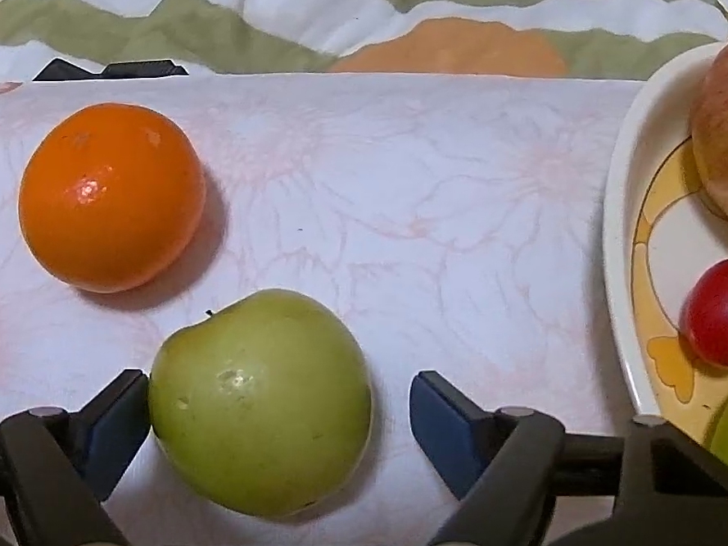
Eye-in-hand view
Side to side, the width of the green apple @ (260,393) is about 5.0 centimetres.
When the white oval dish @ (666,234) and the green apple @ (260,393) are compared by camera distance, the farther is the white oval dish.
